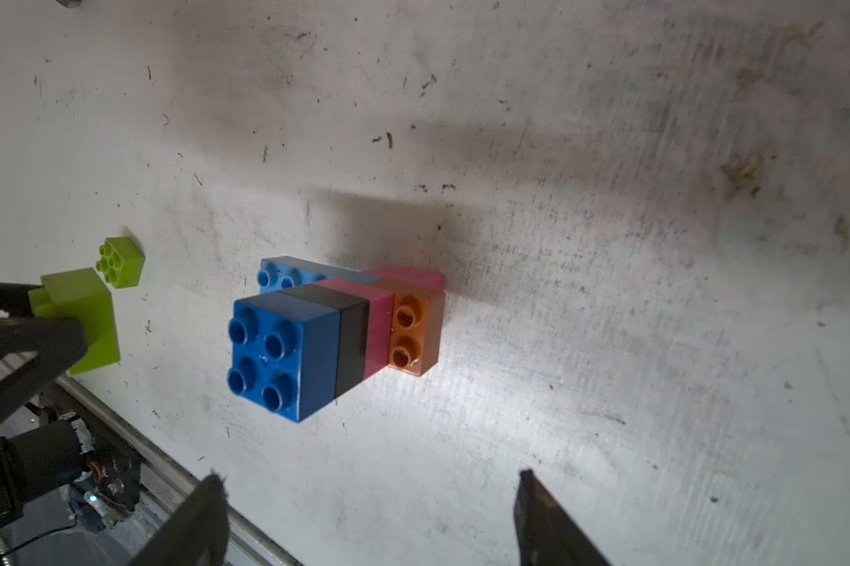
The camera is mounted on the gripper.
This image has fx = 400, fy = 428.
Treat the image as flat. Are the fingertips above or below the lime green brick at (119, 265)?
The fingertips appear below the lime green brick at (119, 265) in the image.
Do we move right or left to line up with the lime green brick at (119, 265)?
Should be left.
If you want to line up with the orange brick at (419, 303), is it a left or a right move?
Right, no doubt.
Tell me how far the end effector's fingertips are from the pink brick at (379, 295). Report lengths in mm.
Around 79 millimetres to the pink brick at (379, 295).
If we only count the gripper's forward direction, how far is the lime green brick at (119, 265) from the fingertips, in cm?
Around 24.4 centimetres forward.
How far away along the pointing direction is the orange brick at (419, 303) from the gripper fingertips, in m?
About 0.079 metres.
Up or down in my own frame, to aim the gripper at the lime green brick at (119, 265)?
Move the gripper down.
